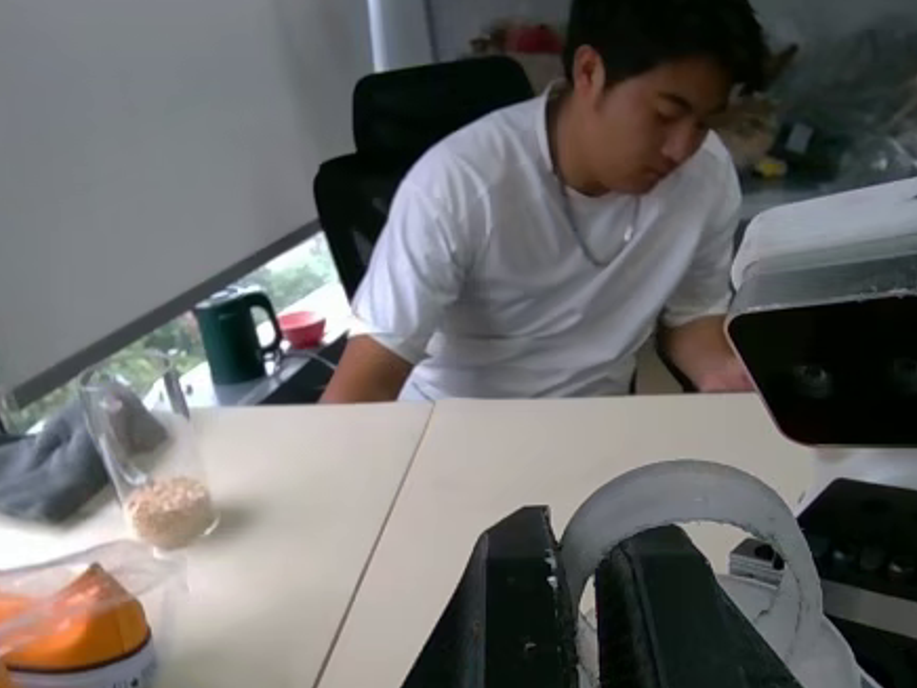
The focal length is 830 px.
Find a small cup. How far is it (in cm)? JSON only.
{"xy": [137, 413], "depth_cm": 54.4}
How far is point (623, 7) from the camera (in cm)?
82.4
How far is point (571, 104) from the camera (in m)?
0.907
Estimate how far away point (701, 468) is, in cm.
10.0
